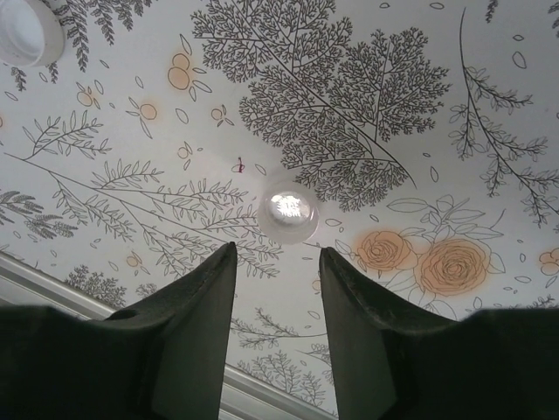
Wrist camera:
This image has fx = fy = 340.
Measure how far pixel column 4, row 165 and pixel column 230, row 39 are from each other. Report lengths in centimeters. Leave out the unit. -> 15.2
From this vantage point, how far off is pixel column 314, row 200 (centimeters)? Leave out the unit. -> 18.6
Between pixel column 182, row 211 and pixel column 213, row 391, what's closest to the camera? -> pixel column 213, row 391
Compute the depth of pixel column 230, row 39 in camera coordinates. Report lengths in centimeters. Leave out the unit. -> 15.7
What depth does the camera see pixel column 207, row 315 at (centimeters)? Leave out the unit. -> 8.8
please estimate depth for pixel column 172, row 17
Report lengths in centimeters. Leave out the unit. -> 15.5
